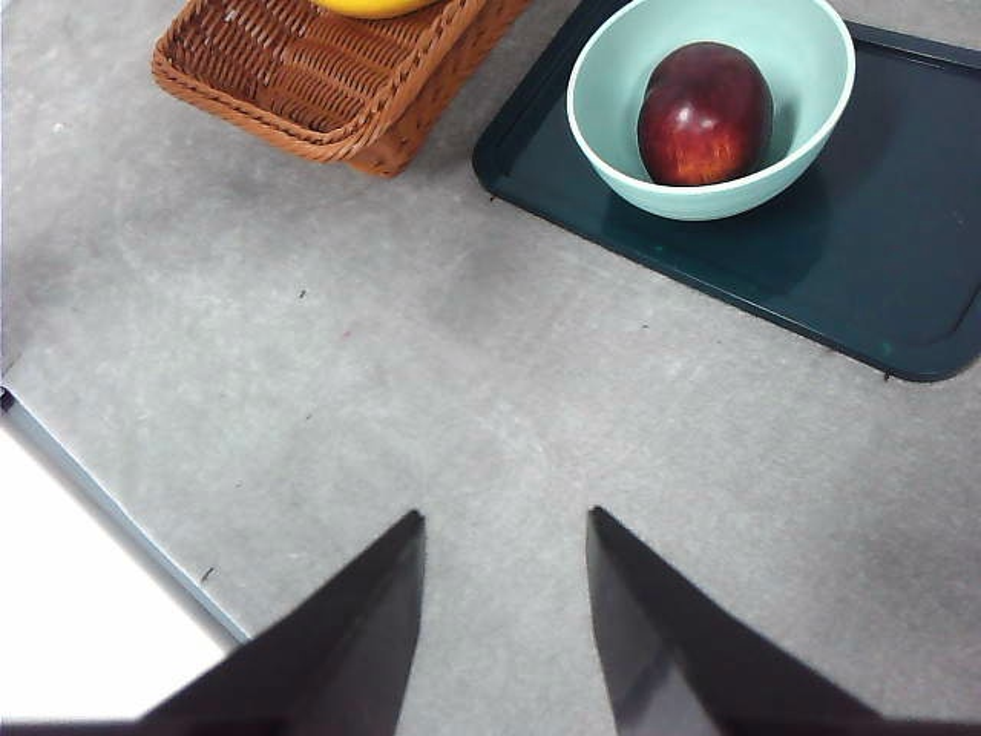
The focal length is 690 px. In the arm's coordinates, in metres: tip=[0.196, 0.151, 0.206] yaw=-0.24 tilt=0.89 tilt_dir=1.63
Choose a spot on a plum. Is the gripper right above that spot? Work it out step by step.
Plum: at (705, 114)
Where the gripper would land: (653, 636)
Gap right in the picture ≈ 0.049 m
Gap up in the picture ≈ 0.199 m
Picture right, in the arm's axes = (cos(yaw), sin(yaw)) = (cos(-0.24), sin(-0.24)) = (0.971, -0.238)
Picture up, in the arm's axes = (-sin(yaw), cos(yaw)) = (0.238, 0.971)
Move = gap right * picture right + gap up * picture up = 0.049 * (0.971, -0.238) + 0.199 * (0.238, 0.971) = (0.095, 0.182) m
Goal = tip + move = (0.196, 0.151) + (0.095, 0.182) = (0.291, 0.333) m
Distance to move = sqrt(0.095^2 + 0.182^2) = 0.205 m
Lined up (within 0.02 m)? 0.205 >= 0.02, so no
